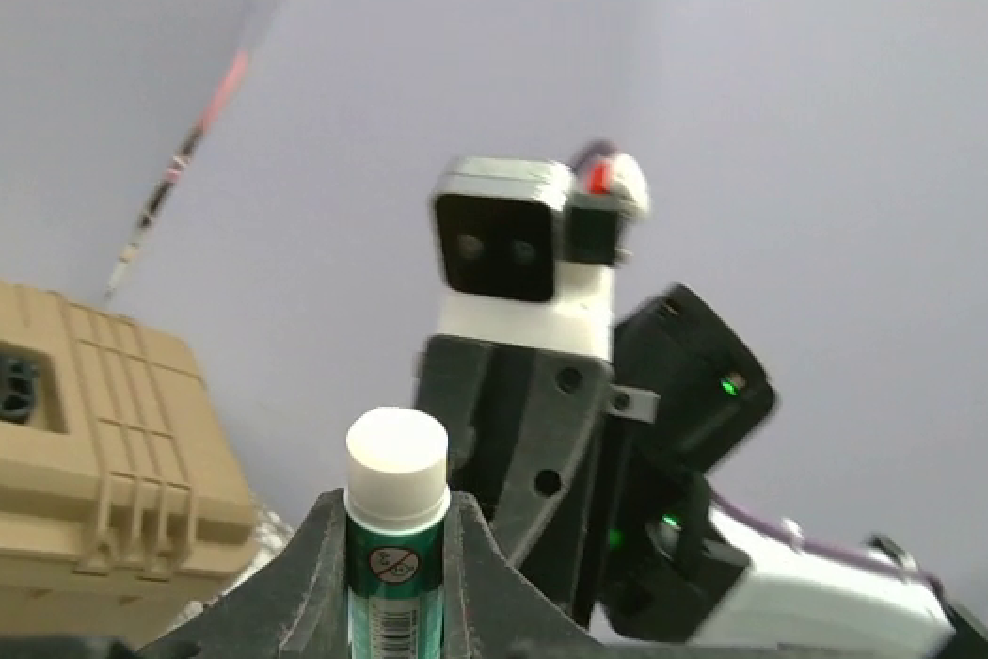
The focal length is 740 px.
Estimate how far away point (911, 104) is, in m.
0.646
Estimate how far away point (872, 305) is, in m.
0.692
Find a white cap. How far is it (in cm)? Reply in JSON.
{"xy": [398, 447], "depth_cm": 12.6}
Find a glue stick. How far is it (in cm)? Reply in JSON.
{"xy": [398, 492], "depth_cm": 12.3}
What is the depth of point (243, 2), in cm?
81.1
